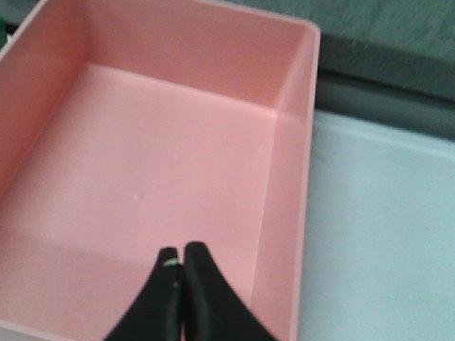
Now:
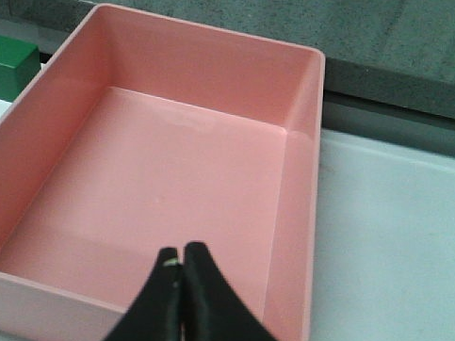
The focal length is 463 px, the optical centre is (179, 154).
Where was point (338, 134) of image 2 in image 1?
[329, 116]
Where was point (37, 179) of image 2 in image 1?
[3, 174]
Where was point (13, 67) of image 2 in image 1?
out of view
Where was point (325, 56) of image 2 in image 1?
[320, 30]
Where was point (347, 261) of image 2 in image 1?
[337, 258]
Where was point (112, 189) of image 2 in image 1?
[87, 183]
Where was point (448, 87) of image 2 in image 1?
[453, 66]
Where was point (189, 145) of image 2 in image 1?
[172, 129]
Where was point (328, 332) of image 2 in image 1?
[315, 338]
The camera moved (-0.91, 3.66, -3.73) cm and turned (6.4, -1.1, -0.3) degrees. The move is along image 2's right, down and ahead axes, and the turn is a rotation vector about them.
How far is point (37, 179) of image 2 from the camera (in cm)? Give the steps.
Match in image 1: (3, 174)
Lens distortion: small
Corrected for the turn = (3, 174) rotated by (-6.4, 1.1, 0.3) degrees = (11, 225)
Shift in y = 225 - 179 = 46 px
Pixels from centre = 225 - 154 = 71 px
Depth = (focal length * move down - pixels from centre * move ahead) / shift = (463 * 3.66 - 71 * (-3.73)) / 46 = (1694.58 - (-264.83)) / 46 = 1959.41 / 46 = 42.6 cm
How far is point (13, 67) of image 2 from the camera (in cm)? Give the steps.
Match in image 1: out of view, so can't triangulate
Depth by eye ~ 49.0 cm
